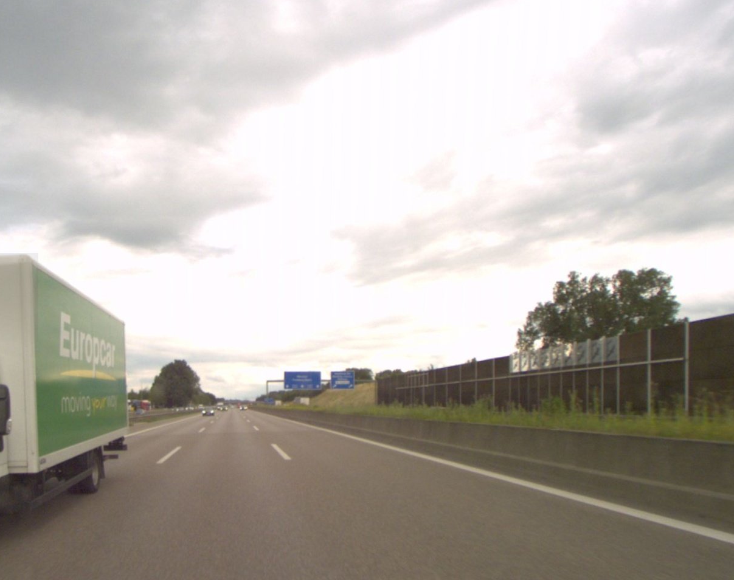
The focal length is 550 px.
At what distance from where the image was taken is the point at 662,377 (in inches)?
1853

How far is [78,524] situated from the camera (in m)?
6.71

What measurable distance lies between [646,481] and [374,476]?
5074 mm

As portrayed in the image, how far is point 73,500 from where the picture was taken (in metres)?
8.47

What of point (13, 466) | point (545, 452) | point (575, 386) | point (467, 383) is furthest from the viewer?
point (467, 383)

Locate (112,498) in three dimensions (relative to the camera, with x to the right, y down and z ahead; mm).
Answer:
(-4548, 3640, 8727)

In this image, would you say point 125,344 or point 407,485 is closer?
point 407,485

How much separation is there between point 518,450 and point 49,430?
9256 millimetres

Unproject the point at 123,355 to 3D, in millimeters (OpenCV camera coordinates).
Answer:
(-5250, 1291, 11075)

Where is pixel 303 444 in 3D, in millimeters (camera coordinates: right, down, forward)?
(-2483, 5753, 20491)

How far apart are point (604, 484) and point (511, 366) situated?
201 feet

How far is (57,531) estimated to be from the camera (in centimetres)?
625

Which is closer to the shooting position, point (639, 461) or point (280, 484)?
point (639, 461)

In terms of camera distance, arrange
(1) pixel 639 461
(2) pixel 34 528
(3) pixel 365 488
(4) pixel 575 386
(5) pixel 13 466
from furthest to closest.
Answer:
(4) pixel 575 386
(3) pixel 365 488
(1) pixel 639 461
(2) pixel 34 528
(5) pixel 13 466

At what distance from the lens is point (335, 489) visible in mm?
10062

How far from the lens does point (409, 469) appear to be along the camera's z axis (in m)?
13.1

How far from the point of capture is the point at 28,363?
222 inches

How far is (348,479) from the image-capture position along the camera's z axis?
11.4 m

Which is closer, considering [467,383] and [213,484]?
[213,484]

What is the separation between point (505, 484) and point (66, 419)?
8.01 metres

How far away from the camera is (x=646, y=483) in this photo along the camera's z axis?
28.0 feet

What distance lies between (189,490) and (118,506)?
1784 millimetres

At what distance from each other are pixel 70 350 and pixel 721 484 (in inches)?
333
